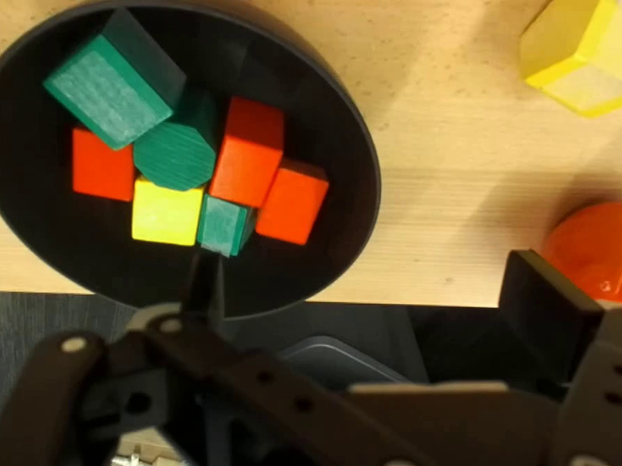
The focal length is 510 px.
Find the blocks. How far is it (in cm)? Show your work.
Pixel: (167, 212)
Endpoints: (132, 208), (199, 218)
Span in pixels = sqrt((199 - 132)^2 + (218 - 208)^2) = 68 px
True span: about 3.4 cm
Distance from the camera = focal length * true span / span in pixels = 510 * 3.4 / 68 = 25.5 cm
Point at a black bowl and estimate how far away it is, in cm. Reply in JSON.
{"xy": [26, 145], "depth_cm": 22.6}
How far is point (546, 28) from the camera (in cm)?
21.3
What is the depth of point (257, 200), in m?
0.253
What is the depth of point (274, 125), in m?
0.246
